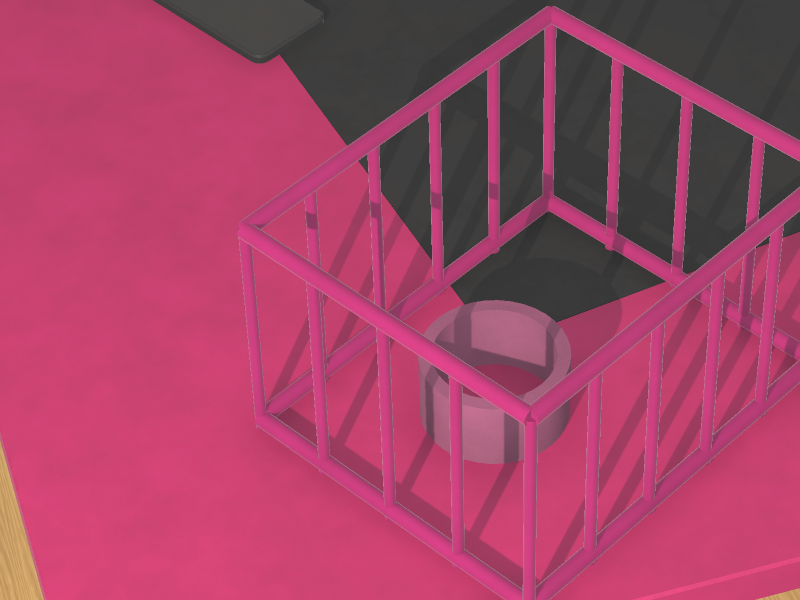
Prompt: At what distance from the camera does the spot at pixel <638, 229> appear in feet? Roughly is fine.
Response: Roughly 6ft

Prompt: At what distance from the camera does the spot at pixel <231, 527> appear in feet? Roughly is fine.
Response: Roughly 5ft

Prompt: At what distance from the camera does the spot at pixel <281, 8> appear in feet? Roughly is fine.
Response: Roughly 6ft

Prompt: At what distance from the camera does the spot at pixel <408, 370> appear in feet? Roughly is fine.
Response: Roughly 6ft

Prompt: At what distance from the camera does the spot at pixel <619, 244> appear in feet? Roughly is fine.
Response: Roughly 6ft

